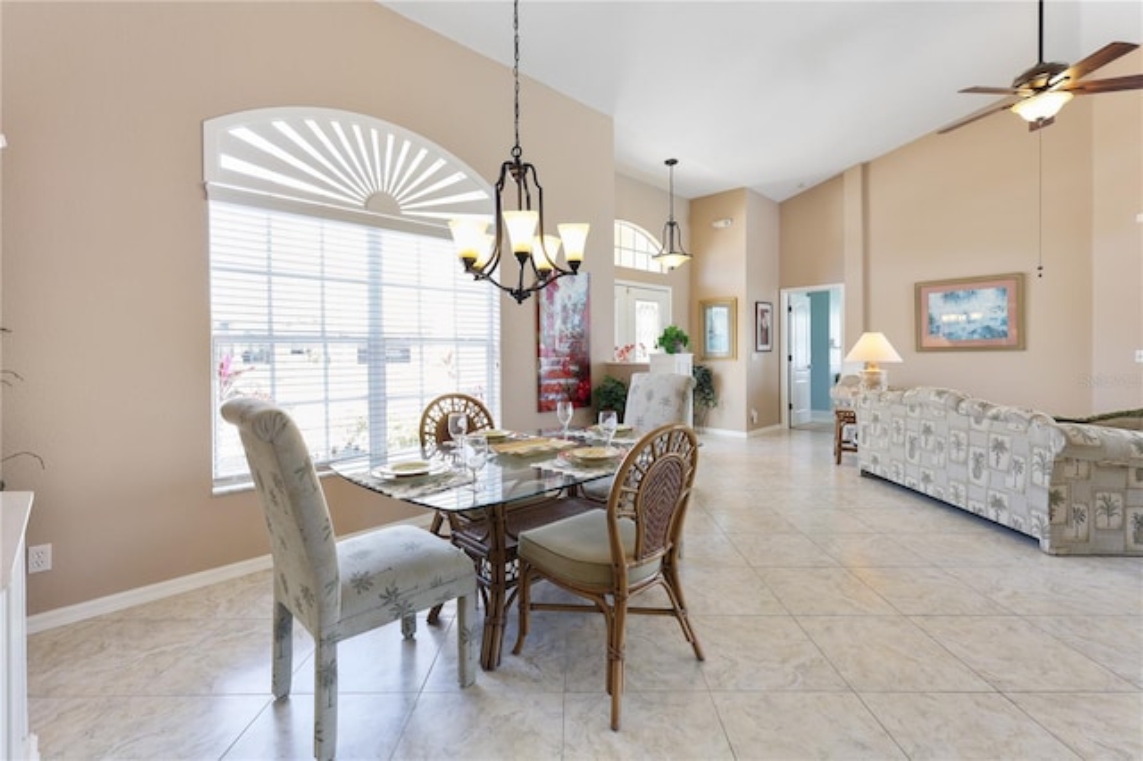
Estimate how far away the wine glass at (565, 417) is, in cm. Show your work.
Edges: (564, 400), (564, 439)
Actual size ≈ 20.9 cm
Size in pixels = 439 − 400 = 39 px
Focal length ≈ 520 px
Distance from the camera = focal length × actual size / size in pixels = 520 × 20.9 / 39 = 278.7 cm
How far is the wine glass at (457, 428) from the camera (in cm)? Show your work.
Edges: (457, 411), (457, 448)
Actual size ≈ 16.8 cm
Size in pixels = 448 − 411 = 37 px
Distance from the camera = focal length × actual size / size in pixels = 520 × 16.8 / 37 = 236.1 cm
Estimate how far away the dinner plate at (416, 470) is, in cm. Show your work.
Edges: (373, 472), (448, 465)
Actual size ≈ 30.5 cm
Size in pixels = √((448 − 373)² + (472 − 465)²) = 75 px
Distance from the camera = focal length × actual size / size in pixels = 520 × 30.5 / 75 = 211.5 cm
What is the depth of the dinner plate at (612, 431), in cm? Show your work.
Edges: (590, 433), (631, 427)
Actual size ≈ 23.5 cm
Size in pixels = √((631 − 590)² + (433 − 427)²) = 41 px
Distance from the camera = focal length × actual size / size in pixels = 520 × 23.5 / 41 = 298.0 cm
